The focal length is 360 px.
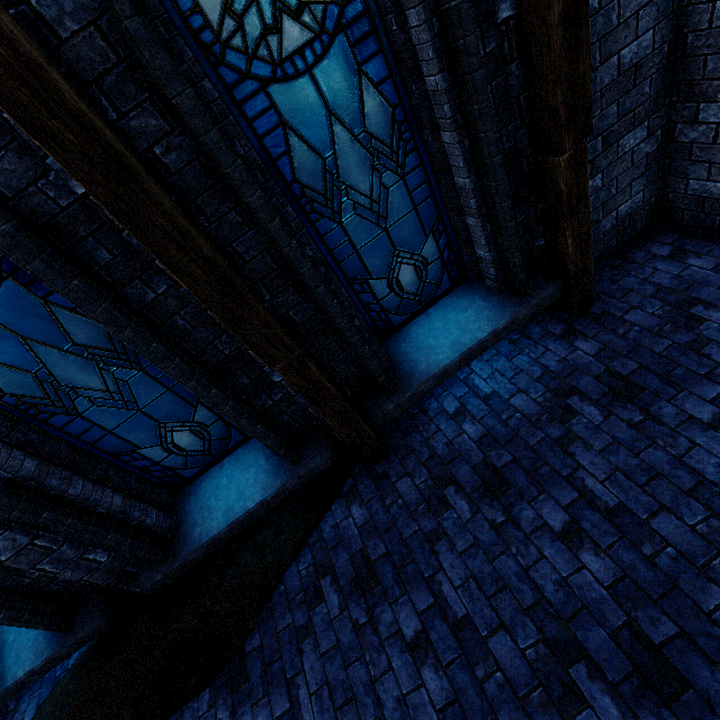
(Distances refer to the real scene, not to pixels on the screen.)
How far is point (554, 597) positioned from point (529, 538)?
424 mm

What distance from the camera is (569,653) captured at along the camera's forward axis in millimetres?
2461

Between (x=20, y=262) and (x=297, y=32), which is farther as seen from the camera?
(x=297, y=32)

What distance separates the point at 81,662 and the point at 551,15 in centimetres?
727

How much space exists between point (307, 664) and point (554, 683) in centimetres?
197

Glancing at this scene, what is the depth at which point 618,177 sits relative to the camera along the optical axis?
12.4ft

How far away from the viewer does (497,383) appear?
403 cm

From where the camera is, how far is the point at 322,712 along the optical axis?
2.89 meters

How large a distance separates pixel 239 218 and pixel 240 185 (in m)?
0.38

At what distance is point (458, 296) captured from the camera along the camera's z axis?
4.18 metres

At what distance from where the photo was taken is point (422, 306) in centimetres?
421

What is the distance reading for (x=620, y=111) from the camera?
3.37 m

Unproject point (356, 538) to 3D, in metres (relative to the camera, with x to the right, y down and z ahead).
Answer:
(-0.04, 1.81, 3.66)

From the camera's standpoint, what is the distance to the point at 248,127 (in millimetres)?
2670

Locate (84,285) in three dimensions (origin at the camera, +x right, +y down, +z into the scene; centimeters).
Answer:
(-174, -47, 228)

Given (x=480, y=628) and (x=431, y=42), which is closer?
(x=431, y=42)

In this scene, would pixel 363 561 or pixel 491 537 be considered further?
pixel 363 561

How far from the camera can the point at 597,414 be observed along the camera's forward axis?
334cm

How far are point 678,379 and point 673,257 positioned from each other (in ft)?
5.48

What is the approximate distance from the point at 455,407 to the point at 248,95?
3428 mm

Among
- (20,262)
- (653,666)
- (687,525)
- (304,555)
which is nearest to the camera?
(20,262)

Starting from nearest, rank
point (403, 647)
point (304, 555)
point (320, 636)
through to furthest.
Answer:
point (403, 647), point (320, 636), point (304, 555)

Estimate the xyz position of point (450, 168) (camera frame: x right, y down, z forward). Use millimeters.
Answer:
(837, -1773, 3328)
